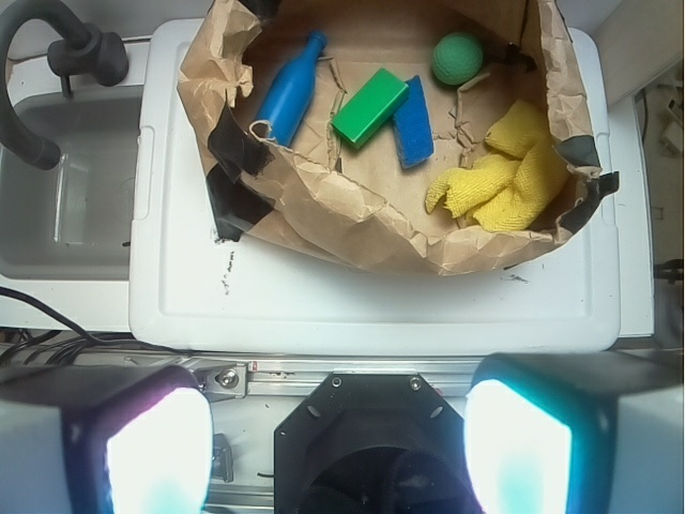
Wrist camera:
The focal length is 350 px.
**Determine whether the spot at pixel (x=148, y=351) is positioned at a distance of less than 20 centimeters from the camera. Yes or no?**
no

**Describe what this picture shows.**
An open brown paper bag holding a bottle-shaped object, two blocks, a ball and a yellow cloth sits on a white surface beside a grey sink, with a gripper at the bottom of the view.

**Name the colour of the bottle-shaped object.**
The bottle-shaped object is blue.

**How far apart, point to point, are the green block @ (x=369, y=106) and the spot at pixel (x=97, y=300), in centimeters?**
Looks like 29.3 centimeters.

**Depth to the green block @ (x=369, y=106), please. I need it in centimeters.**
It's roughly 28.4 centimeters from the lens.

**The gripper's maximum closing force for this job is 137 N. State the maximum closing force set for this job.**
137 N

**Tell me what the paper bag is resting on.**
The paper bag is resting on a white plastic surface that looks like a lid.

